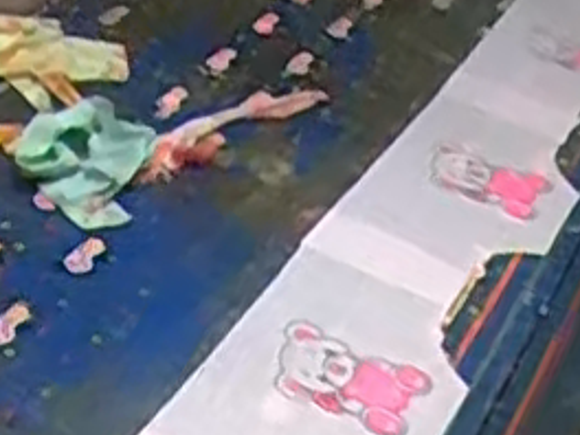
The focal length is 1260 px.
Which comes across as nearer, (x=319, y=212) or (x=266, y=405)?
(x=266, y=405)

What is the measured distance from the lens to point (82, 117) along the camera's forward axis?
844 mm

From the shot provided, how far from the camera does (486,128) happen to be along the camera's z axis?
3.296ft

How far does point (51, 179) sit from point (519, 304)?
1.023 ft

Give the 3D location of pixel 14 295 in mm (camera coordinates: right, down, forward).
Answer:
(-162, 46, 740)

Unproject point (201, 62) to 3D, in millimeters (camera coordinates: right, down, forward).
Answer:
(-71, -124, 1002)

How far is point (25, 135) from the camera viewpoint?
82.4 centimetres

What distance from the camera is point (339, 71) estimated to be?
40.24 inches

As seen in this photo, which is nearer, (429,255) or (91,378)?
(91,378)

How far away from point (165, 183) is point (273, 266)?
0.327 feet

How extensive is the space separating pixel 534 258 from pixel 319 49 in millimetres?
296

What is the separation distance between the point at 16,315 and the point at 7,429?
3.52 inches

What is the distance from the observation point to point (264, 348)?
74.1cm

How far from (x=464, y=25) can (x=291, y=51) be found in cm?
24.3

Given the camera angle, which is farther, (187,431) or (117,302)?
(117,302)

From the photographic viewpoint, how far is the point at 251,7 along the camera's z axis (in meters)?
1.12

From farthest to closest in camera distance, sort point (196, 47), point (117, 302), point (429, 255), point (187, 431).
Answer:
point (196, 47) > point (429, 255) > point (117, 302) > point (187, 431)

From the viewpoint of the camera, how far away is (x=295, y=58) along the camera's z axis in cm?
103.1

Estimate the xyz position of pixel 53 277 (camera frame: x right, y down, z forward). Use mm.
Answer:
(-142, 36, 758)

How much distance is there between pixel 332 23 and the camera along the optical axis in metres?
1.08

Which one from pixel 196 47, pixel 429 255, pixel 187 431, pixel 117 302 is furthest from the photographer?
pixel 196 47

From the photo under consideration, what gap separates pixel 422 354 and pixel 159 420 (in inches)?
6.61

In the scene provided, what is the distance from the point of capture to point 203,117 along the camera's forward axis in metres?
0.93
